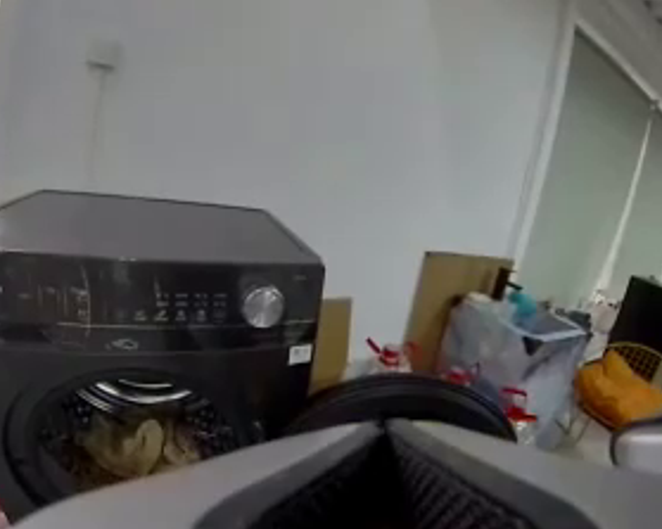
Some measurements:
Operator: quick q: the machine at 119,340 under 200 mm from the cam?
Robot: No.
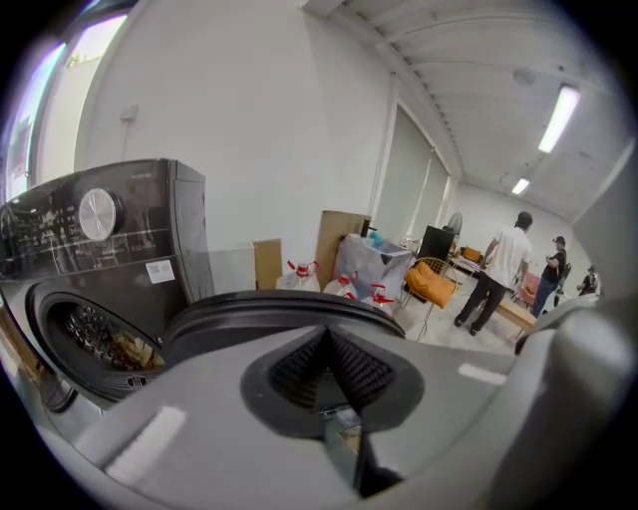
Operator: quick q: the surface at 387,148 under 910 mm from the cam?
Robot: No.
